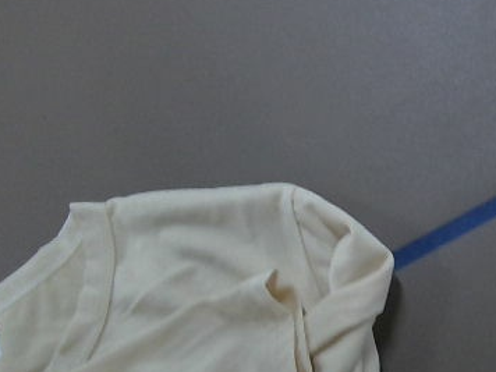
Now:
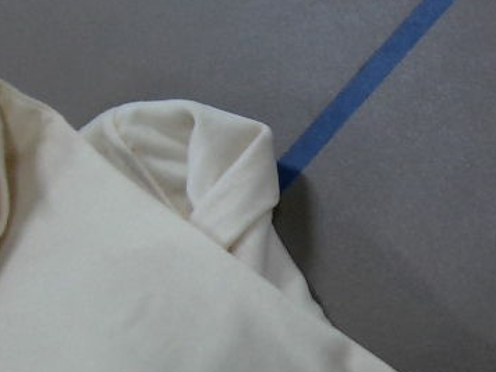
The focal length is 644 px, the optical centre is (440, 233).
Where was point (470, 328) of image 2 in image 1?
out of view
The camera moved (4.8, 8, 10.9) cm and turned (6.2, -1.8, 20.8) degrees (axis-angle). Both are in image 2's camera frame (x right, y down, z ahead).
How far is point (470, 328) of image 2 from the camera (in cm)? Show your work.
Same point in image 1: out of view, so can't triangulate
Estimated depth ≈ 18.7 cm
